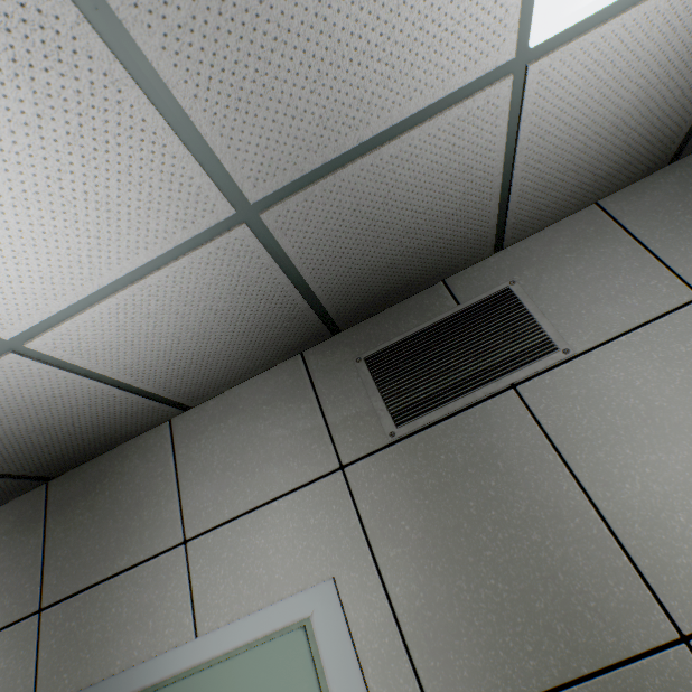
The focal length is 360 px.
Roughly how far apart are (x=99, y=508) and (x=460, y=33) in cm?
277

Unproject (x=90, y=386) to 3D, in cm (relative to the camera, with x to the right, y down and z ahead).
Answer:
(-118, 19, 166)

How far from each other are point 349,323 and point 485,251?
0.83m

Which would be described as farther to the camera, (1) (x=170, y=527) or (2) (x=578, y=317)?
(1) (x=170, y=527)

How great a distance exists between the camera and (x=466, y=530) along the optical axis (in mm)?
1532

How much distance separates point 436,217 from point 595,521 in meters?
1.39

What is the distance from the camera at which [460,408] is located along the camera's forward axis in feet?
5.69

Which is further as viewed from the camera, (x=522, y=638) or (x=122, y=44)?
(x=522, y=638)

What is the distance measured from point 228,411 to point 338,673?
1312 mm

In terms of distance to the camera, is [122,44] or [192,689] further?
[192,689]

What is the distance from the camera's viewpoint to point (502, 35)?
103cm

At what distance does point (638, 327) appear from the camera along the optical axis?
164 cm

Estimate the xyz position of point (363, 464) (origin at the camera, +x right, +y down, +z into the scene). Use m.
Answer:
(0.09, 0.58, 1.76)

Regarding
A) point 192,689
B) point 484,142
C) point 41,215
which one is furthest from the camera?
point 192,689

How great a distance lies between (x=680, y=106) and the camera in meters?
1.55

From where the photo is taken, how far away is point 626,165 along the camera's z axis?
1750 millimetres

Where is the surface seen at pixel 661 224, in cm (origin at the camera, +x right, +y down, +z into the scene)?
(159, -61, 179)

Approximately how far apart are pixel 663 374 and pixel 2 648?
3.55 metres

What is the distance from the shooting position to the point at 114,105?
848mm

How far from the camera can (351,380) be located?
196 cm

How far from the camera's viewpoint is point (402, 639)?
4.76ft

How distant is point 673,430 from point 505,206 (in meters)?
1.18

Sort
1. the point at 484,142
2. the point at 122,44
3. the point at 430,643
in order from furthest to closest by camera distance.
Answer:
the point at 430,643, the point at 484,142, the point at 122,44
